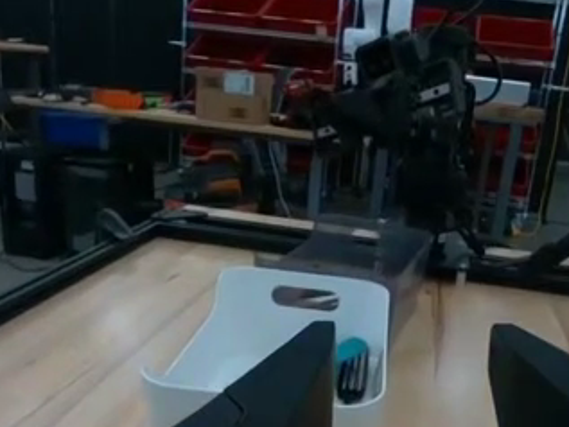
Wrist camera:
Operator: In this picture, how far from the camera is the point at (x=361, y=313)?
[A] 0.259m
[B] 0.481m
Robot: B
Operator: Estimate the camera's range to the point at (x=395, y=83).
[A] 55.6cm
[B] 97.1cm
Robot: A
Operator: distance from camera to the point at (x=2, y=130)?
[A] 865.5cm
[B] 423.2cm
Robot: B
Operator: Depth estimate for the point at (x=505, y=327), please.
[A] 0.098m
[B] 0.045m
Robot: A
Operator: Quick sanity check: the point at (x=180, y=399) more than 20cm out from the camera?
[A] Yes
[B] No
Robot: A
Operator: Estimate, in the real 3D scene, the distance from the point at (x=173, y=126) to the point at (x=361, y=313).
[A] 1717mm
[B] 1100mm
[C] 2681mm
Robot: C
